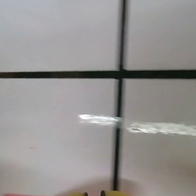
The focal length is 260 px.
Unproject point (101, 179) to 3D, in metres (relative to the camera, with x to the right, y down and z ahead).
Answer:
(0.002, 0.040, 0.127)

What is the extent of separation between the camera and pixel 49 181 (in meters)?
0.144

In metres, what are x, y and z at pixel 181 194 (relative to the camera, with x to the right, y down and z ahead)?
(0.035, 0.040, 0.108)

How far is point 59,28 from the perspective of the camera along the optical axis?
0.464ft

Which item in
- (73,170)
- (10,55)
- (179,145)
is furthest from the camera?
(10,55)

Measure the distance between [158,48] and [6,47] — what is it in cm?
9.7

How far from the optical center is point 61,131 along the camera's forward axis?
140 millimetres

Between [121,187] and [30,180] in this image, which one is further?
[30,180]

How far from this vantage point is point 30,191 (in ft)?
0.496

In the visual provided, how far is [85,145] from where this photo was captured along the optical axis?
0.132 meters

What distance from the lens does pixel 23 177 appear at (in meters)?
0.154

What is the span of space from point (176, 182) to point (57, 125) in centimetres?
6.7

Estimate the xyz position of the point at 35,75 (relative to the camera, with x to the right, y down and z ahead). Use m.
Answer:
(-0.036, -0.013, 0.150)

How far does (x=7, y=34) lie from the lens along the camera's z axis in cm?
16.2

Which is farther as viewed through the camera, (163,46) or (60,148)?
(60,148)

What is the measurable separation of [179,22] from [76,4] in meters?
0.054

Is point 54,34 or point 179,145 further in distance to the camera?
point 54,34

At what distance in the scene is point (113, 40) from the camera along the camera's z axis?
125 millimetres

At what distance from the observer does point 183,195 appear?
10.7cm

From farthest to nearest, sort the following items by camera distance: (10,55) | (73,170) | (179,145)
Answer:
1. (10,55)
2. (73,170)
3. (179,145)

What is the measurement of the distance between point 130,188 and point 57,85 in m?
0.065

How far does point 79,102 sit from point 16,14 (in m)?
0.071
